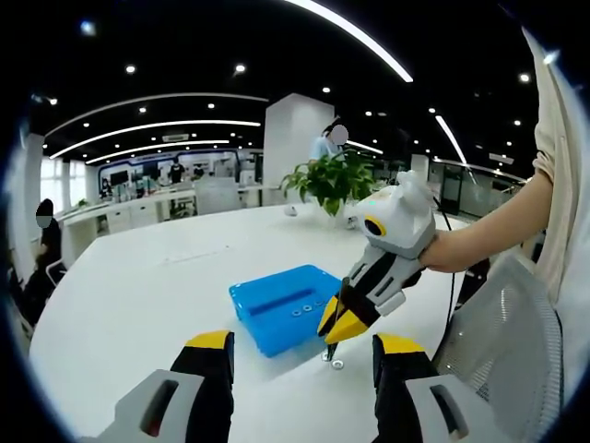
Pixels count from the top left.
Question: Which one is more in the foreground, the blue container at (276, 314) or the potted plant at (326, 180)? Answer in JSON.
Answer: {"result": "blue container"}

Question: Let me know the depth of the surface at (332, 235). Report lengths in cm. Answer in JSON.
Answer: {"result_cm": 73.0}

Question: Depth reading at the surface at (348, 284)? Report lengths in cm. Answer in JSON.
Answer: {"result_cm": 22.8}

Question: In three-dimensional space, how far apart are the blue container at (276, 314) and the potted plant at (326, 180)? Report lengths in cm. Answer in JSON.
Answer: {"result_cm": 56.3}

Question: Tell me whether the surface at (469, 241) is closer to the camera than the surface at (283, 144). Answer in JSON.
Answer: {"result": true}

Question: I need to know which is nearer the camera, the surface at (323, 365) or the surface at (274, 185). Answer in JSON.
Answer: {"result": "surface at (323, 365)"}

